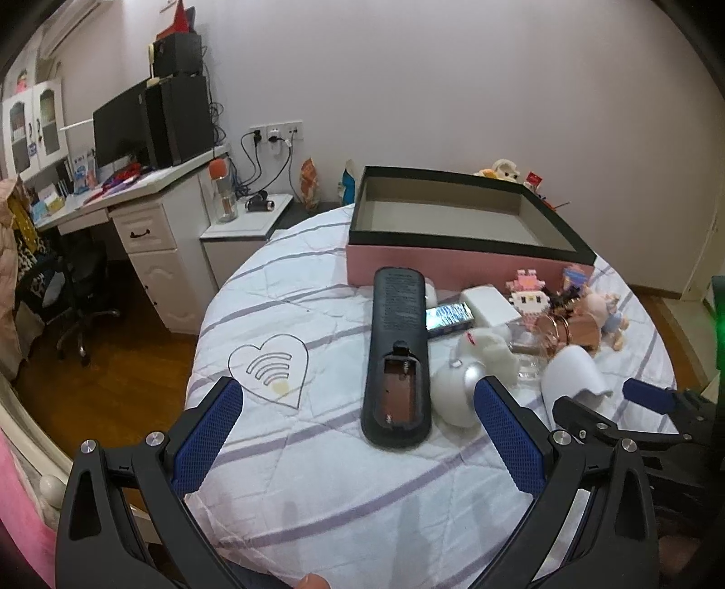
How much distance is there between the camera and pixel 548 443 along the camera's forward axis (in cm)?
6.1

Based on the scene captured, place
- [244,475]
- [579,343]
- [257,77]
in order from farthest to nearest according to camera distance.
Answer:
1. [257,77]
2. [579,343]
3. [244,475]

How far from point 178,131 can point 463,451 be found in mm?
1206

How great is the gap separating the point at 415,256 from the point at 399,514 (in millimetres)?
209

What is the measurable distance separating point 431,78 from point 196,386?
1249mm

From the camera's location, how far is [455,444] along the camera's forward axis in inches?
6.04

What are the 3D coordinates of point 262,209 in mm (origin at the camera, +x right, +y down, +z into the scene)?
(-391, -371, 1078)

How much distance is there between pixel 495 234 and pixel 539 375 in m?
0.241

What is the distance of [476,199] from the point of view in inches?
16.69

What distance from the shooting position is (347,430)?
0.164 m

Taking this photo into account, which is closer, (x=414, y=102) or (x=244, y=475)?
(x=244, y=475)

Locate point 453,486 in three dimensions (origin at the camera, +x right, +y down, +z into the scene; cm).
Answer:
(5.8, 11.2, 13.2)

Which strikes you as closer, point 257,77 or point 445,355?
point 445,355

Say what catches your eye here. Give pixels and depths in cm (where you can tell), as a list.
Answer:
- dark monitor [120,132]
- black remote control [399,354]: 18.9 cm
- stitched heart [269,371]: 19.7 cm
- desk [135,190]: 67.2 cm
- round table [316,475]: 14.1 cm
- silver-and-white egg-shaped gadget [458,389]: 14.9 cm

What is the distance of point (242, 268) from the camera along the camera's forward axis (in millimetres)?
309

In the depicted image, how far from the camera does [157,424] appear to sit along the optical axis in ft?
2.675

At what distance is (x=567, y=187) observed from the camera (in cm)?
104.6

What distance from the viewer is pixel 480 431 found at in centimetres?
15.8
